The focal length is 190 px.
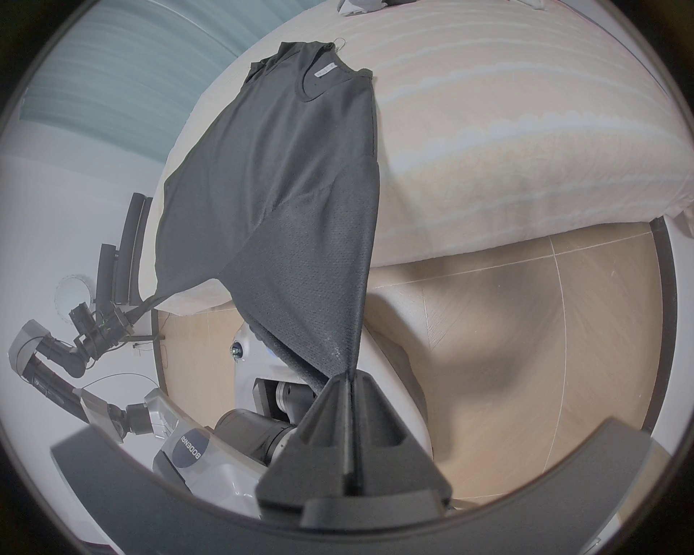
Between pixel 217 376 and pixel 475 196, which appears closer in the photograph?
pixel 475 196

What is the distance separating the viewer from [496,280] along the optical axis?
16.35 inches

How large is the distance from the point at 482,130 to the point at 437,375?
544 mm

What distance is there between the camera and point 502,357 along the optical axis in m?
0.385

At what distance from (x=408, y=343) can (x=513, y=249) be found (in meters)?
0.392

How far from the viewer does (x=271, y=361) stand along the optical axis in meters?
0.377

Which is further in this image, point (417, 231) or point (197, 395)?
point (197, 395)

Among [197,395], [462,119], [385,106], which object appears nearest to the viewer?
[462,119]

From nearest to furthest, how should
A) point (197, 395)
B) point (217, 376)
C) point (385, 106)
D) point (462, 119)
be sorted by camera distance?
1. point (462, 119)
2. point (385, 106)
3. point (217, 376)
4. point (197, 395)

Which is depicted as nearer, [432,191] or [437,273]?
[432,191]

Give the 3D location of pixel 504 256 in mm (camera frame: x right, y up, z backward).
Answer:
(425, 57, -411)

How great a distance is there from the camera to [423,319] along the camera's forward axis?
491 mm

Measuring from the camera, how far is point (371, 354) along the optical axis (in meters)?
0.319

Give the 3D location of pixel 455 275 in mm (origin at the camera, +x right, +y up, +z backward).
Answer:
(296, 7, -465)

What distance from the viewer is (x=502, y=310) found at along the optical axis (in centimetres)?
40.1

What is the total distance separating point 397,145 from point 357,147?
1.27 inches

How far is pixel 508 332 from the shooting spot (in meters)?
0.387

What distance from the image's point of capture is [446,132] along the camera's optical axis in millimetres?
112

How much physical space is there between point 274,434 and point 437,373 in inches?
16.90

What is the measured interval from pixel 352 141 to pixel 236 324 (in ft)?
3.197

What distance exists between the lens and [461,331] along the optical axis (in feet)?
1.455

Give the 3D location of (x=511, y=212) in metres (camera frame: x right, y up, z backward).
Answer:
(0.184, 0.073, -0.161)

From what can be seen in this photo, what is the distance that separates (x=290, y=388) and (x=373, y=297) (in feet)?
1.122
